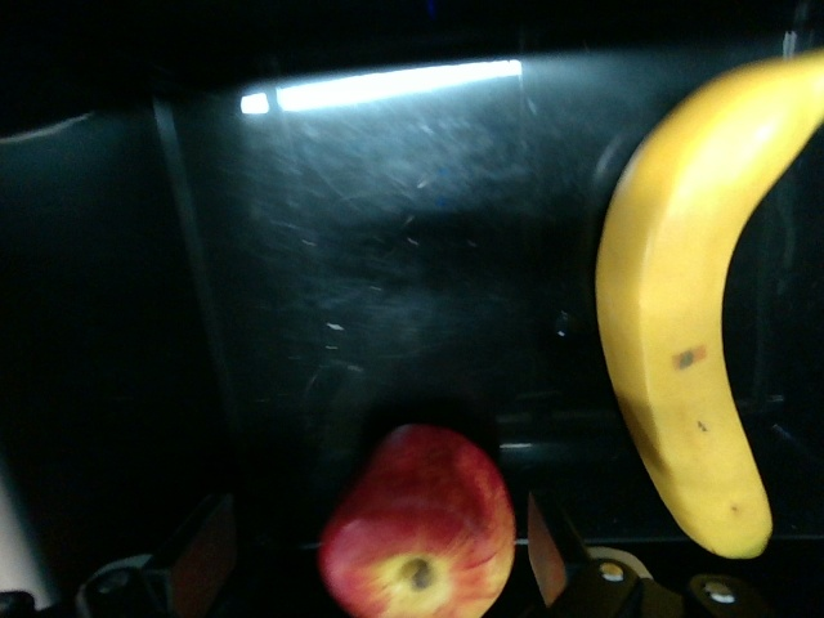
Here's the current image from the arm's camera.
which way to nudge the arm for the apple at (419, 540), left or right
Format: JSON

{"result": "right"}

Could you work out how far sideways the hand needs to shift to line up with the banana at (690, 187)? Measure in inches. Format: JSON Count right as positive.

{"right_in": 3.7}

